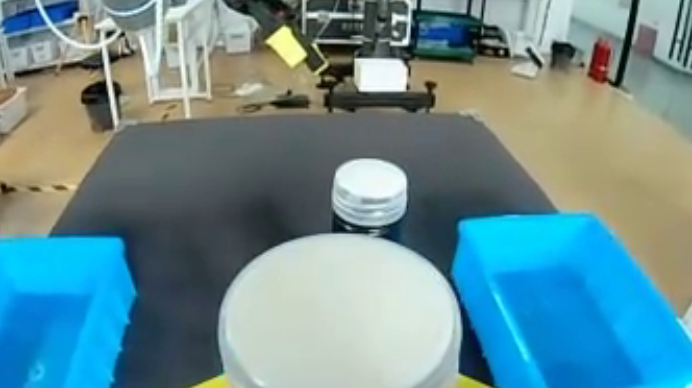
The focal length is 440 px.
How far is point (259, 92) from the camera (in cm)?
291.5
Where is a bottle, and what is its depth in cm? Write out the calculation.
Pixel: (369, 199)
Opposite edges: (331, 192), (408, 203)
Size in pixels = sqrt((408 - 331)^2 + (203 - 192)^2) = 78 px
Real size: about 4.0 cm
Distance from the camera = focal length * real size / size in pixels = 440 * 4.0 / 78 = 22.6 cm
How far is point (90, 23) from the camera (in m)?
3.221
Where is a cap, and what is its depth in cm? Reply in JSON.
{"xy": [336, 324], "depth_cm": 6.5}
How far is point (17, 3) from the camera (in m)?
2.985
